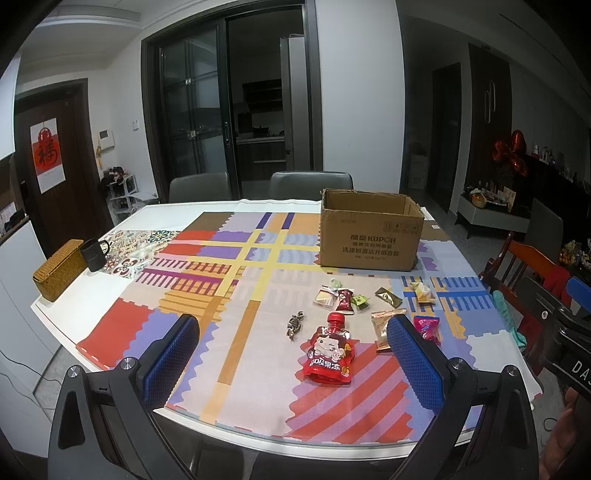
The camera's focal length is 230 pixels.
In terms of depth, which comes first from the camera: the surface at (x=143, y=327) or the surface at (x=252, y=420)? Use a full sentence.
The surface at (x=143, y=327) and the surface at (x=252, y=420) differ in depth, and the closer of them is the surface at (x=252, y=420).

How far does the camera sit from the surface at (x=289, y=297)? Report lengths in inches. Use a full sentence.
The range from the camera to the surface at (x=289, y=297) is 18.6 in.

How long would a straight line from the surface at (x=143, y=327) to the surface at (x=252, y=420) be? Report lengths in inches. Use a full sentence.
distance from the surface at (x=143, y=327) to the surface at (x=252, y=420) is roughly 12.2 in

camera to the surface at (x=232, y=237) distance pls
Report lengths in inches. Use a full sentence.
Along the camera's viewing axis, the surface at (x=232, y=237) is 27.8 in out.

